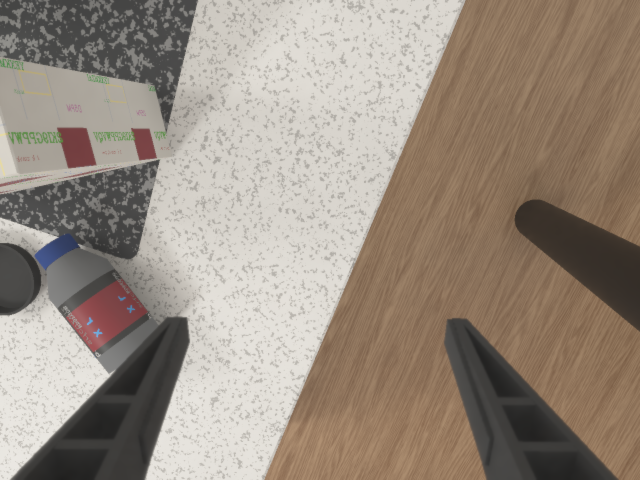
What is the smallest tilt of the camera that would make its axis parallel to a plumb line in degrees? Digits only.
13

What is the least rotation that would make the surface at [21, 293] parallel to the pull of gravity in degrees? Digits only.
90

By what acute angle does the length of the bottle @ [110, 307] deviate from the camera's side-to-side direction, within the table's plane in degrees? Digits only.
53

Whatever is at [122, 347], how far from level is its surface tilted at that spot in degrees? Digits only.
20

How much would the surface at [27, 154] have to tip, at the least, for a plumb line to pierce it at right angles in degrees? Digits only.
90

